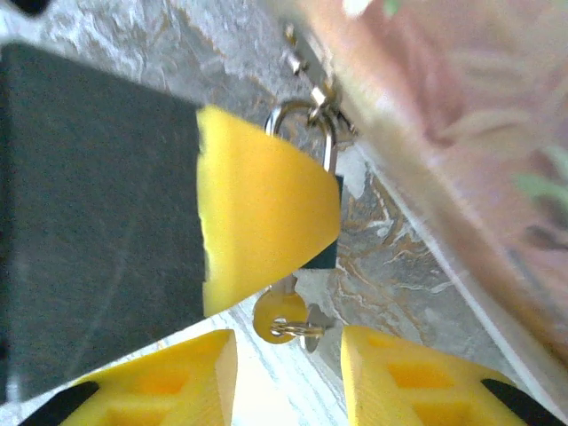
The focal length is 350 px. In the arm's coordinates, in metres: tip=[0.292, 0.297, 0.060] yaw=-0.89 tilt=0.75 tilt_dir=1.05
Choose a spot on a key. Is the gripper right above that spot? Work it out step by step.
Key: pixel (278, 315)
Spot straight below the gripper: (313, 335)
Error right in the picture ≈ -0.007 m
Error up in the picture ≈ 0.007 m
Picture right, in the arm's axes = (cos(yaw), sin(yaw)) = (cos(-0.89), sin(-0.89)) = (0.629, -0.777)
Picture up, in the arm's axes = (-sin(yaw), cos(yaw)) = (0.777, 0.629)
Move = error right · picture right + error up · picture up = -0.007 · (0.629, -0.777) + 0.007 · (0.777, 0.629) = (0.001, 0.010) m
Goal = tip + move = (0.292, 0.297) + (0.001, 0.010) = (0.293, 0.307) m
Length of the move = √(0.001² + 0.010²) = 0.010 m
Lined up (within 0.02 m)? 0.010 < 0.02, so yes
